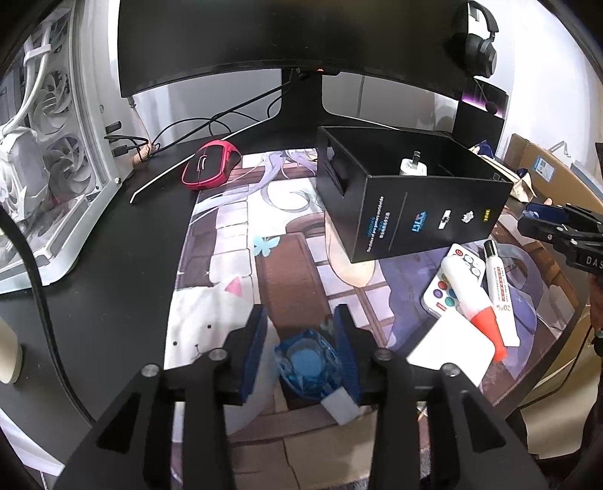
The white block at x=452, y=351 lies at roughly 9.5cm from the camera.
In the real scene, the glue bottle at x=467, y=298 and the red mouse at x=211, y=170 are separated by 27.8cm, point to point.
Taking depth into account, the monitor stand at x=302, y=106 and the small blue bottle at x=305, y=364 are 47.5cm apart.
The camera's distance to the printed desk mat at x=226, y=241 comes out to 19.3cm.
The camera is separated from the monitor stand at x=302, y=106 by 41.7cm.
The remote at x=437, y=294 is at a depth of 14.2cm.
Between the small blue bottle at x=305, y=364 and the red mouse at x=211, y=170, the one more in the foreground is the small blue bottle.
